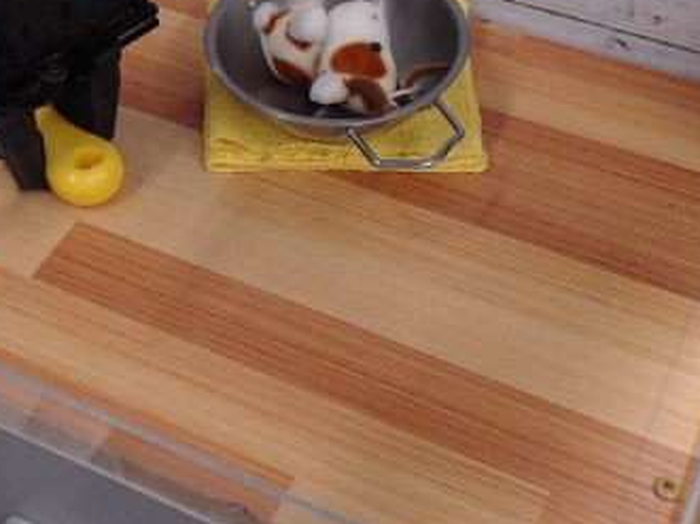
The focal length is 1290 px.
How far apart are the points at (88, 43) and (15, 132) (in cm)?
4.2
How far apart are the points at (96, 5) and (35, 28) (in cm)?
3.3
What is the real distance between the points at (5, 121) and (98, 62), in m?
0.04
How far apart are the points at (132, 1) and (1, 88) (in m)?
0.06
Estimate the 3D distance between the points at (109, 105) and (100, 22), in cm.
3.3
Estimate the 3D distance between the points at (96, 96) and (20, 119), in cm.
3.6
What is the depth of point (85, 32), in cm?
44.7
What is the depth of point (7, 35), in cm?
42.2
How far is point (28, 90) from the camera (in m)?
0.45
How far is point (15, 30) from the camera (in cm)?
42.0
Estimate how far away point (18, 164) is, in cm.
46.0
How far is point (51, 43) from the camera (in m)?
0.44
